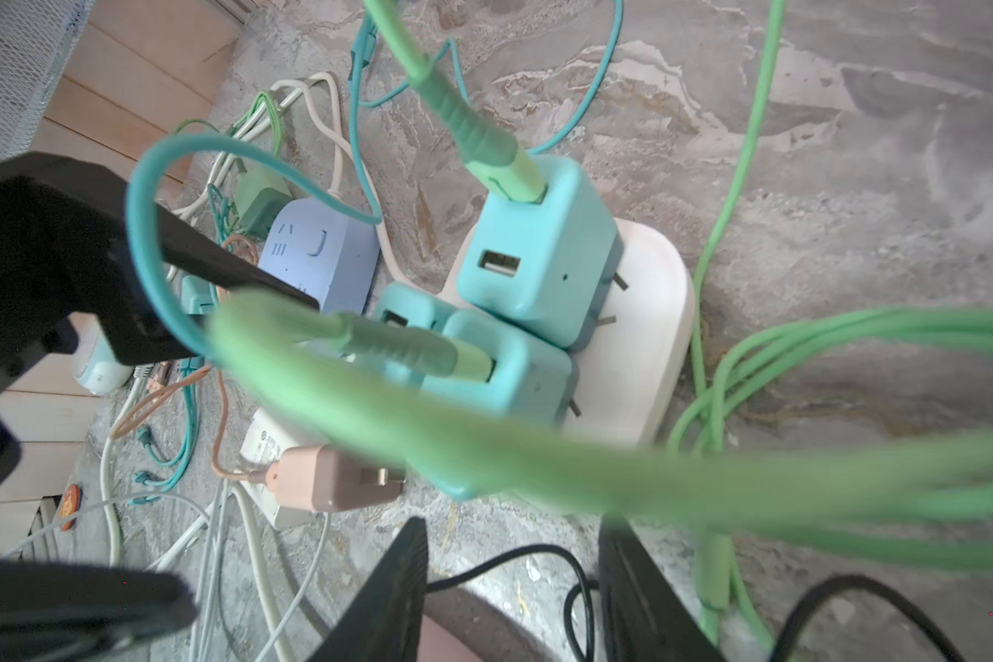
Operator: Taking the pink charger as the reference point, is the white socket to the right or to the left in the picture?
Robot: right
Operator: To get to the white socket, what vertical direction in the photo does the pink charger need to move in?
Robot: up
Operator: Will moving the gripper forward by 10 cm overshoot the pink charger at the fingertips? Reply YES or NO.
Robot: YES
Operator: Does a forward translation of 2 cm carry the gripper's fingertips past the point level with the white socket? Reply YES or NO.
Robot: NO
